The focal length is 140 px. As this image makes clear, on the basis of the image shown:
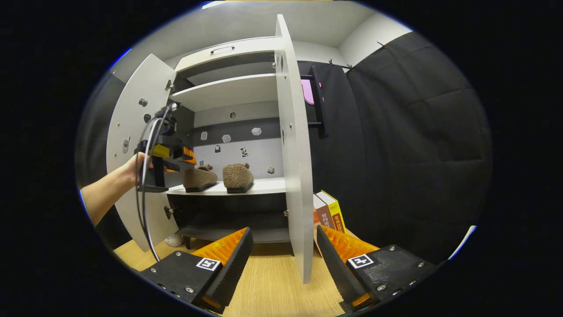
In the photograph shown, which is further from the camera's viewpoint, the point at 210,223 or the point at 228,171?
the point at 210,223

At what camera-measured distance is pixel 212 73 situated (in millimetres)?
501

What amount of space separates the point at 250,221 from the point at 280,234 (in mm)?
175

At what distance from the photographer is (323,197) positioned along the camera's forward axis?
522 millimetres

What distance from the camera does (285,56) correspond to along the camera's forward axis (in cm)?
17.9

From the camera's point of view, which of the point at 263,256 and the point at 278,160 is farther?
the point at 278,160

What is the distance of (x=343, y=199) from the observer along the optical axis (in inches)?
33.66

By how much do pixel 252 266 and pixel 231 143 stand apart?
0.660m

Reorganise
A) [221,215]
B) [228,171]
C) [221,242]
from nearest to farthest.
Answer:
[221,242]
[228,171]
[221,215]

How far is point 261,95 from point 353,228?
3.822 ft

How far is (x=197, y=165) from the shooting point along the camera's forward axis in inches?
27.03

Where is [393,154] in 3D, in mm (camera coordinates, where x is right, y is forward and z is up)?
(684, 661, 53)

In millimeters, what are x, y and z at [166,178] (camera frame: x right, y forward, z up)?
(-473, 422, -77)

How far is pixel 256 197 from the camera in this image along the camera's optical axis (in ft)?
2.200

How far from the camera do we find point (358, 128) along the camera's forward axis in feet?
2.815

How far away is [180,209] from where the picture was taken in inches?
18.61

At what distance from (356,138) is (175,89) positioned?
111.5 centimetres

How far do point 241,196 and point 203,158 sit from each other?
318 mm

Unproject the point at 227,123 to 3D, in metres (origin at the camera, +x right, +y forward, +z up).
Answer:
(-0.300, 0.691, 0.235)

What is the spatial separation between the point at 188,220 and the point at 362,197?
1.075 meters

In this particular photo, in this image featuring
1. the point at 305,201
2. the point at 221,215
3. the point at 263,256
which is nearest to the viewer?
the point at 305,201

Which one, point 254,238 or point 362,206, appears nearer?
point 254,238

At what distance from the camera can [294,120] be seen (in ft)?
0.579
